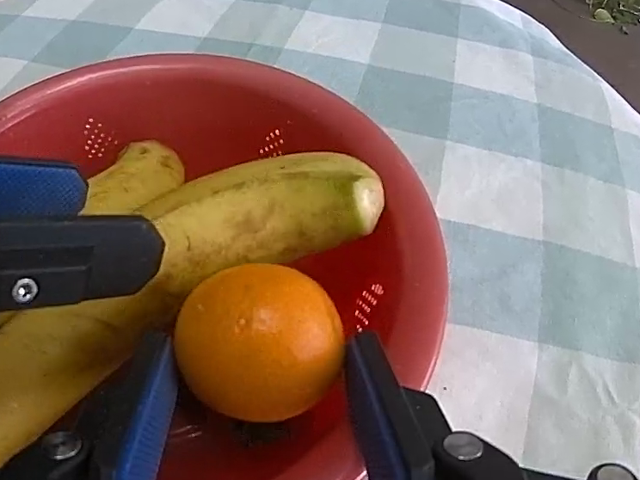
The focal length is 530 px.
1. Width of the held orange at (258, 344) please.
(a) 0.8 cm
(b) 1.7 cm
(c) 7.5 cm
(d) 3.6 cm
d
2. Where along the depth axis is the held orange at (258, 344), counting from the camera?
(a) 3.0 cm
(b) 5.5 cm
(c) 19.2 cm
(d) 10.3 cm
d
